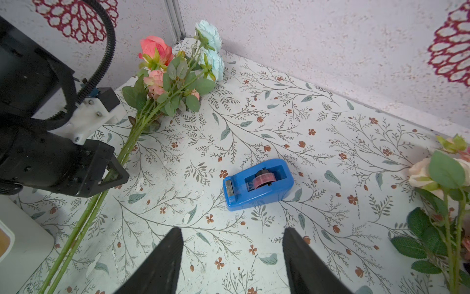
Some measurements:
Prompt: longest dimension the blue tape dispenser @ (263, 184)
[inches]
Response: Based on the photo, the length of the blue tape dispenser @ (263, 184) is estimated at 4.5 in.

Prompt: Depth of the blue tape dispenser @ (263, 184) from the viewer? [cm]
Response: The depth of the blue tape dispenser @ (263, 184) is 27.0 cm.

